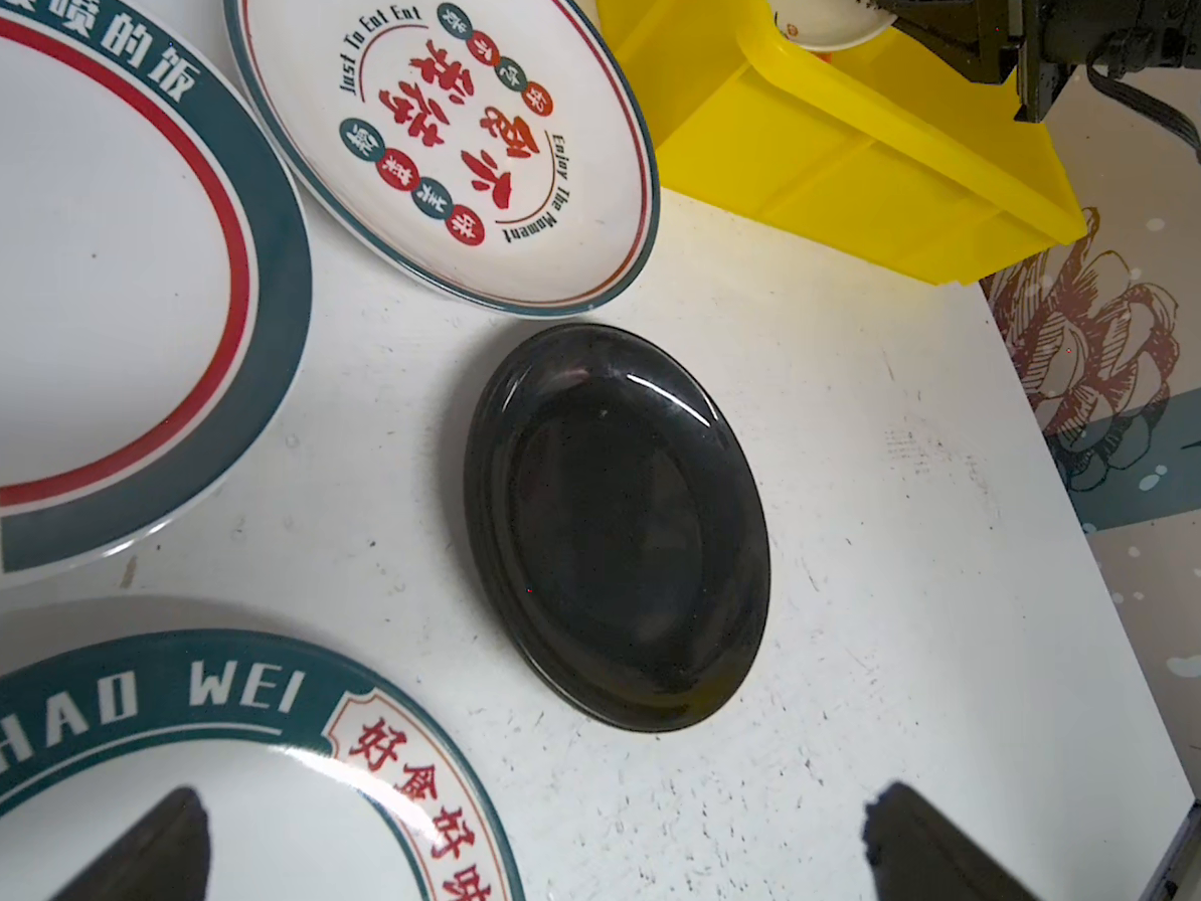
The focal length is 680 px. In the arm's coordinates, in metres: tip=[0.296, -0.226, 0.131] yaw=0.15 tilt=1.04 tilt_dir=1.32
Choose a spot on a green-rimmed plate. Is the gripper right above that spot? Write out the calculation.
Green-rimmed plate: pixel (307, 886)
Going straight down, the gripper lands at: (290, 807)
Offset right in the image ~ 0.007 m
Offset up in the image ~ -0.017 m
Image right, in the arm's axes = (cos(yaw), sin(yaw)) = (cos(0.15), sin(0.15)) = (0.989, 0.149)
Image up, in the arm's axes = (-sin(yaw), cos(yaw)) = (-0.149, 0.989)
Move = offset right * image right + offset up * image up = 0.007 * (0.989, 0.149) + (-0.017) * (-0.149, 0.989) = (0.009, -0.016) m
Goal = tip + move = (0.296, -0.226) + (0.009, -0.016) = (0.305, -0.242) m
Distance to move = sqrt(0.009**2 + (-0.016)**2) = 0.018 m
Lined up (within 0.02 m)? 0.018 < 0.02, so yes
